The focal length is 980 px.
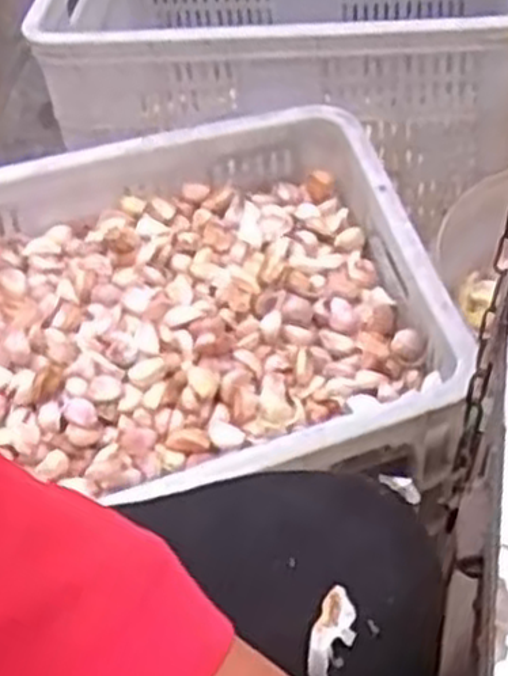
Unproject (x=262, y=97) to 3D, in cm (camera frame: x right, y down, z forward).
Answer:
(1.0, -27.0, 109.1)

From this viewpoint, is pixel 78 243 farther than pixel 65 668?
Yes

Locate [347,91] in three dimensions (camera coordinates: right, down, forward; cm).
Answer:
(10.1, -26.8, 105.5)

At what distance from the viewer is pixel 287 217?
905 mm

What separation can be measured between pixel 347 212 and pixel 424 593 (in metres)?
0.547

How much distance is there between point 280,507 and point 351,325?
0.388 m

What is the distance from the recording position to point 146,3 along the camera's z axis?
4.560ft

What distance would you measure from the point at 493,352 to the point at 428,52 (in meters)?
0.570

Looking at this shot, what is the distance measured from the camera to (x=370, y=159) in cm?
87.7

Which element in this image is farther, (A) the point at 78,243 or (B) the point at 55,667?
(A) the point at 78,243

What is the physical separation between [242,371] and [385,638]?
360mm

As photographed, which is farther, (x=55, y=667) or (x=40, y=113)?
(x=40, y=113)

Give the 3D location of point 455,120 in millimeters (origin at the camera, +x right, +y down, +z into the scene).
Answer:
(230, -248, 1102)

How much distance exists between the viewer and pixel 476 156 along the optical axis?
3.834 feet

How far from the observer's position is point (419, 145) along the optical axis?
3.919 ft

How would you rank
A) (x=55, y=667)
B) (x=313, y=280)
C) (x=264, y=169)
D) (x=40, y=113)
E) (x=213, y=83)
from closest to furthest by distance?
(x=55, y=667)
(x=313, y=280)
(x=264, y=169)
(x=213, y=83)
(x=40, y=113)

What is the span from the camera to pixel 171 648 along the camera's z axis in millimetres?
254

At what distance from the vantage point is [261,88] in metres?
1.076

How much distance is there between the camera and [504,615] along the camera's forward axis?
0.408 metres

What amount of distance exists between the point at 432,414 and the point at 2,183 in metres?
0.461

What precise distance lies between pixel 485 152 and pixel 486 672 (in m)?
0.857

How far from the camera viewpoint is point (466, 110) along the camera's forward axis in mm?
1069

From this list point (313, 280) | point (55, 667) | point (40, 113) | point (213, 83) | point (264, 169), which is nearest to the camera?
point (55, 667)
